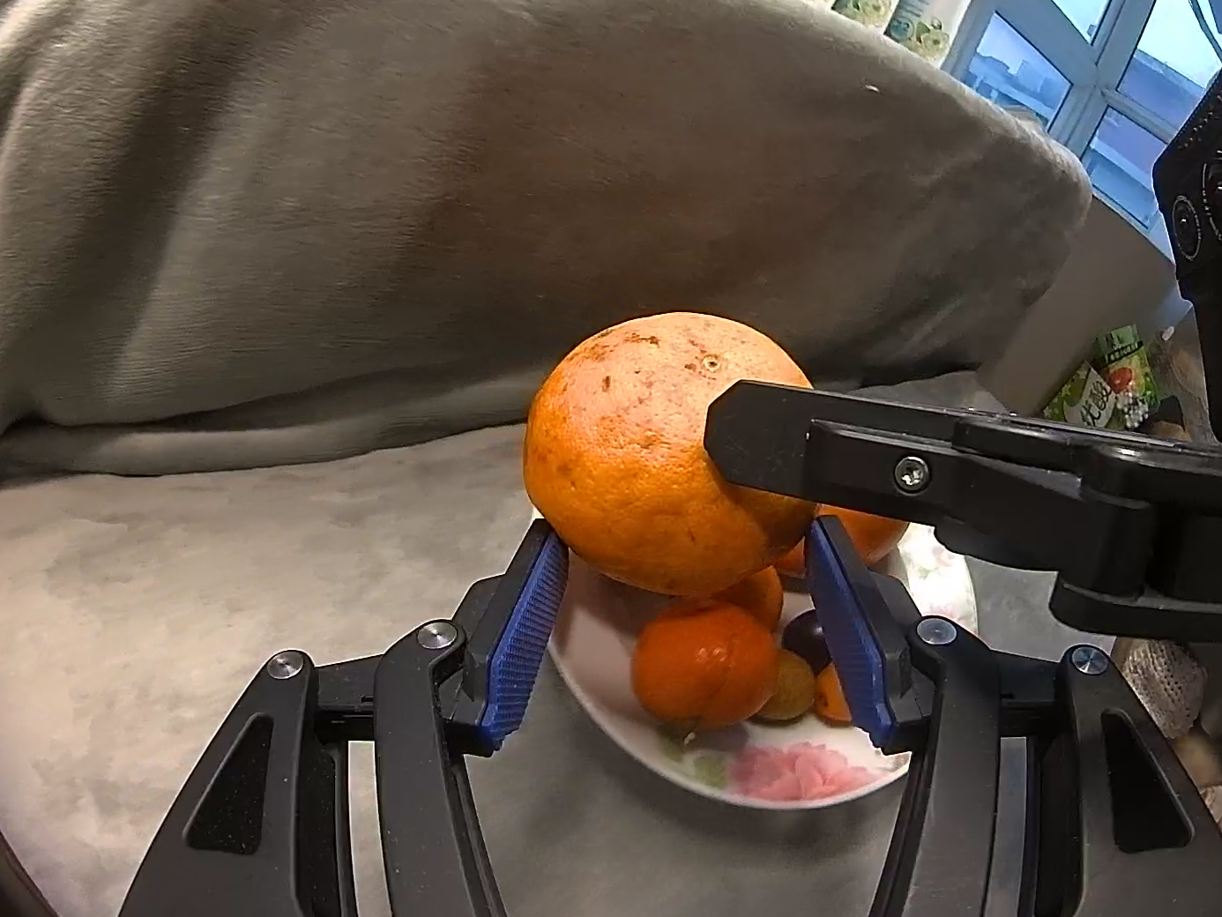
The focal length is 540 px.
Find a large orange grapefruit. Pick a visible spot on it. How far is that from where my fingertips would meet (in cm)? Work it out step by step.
Where the fingertips would meet: pixel (686, 529), depth ~ 13.1 cm
Large orange grapefruit: pixel (616, 465), depth ~ 10.2 cm
Ahead = object depth - fingertip depth = 10.2 - 13.1 = -2.9 cm
Right of the fingertips ~ -1.3 cm
Down from the fingertips ~ -2.0 cm
Straight-line distance = sqrt(ahead**2 + right**2 + down**2) = sqrt((-2.9)**2 + (-1.3)**2 + (-2.0)**2) = 3.8 cm
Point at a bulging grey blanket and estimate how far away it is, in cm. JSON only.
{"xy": [332, 150], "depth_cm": 11.4}
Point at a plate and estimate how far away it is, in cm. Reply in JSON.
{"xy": [808, 764], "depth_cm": 13.6}
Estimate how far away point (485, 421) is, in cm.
22.0
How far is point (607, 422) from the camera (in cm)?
10.5
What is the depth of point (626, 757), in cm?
14.2
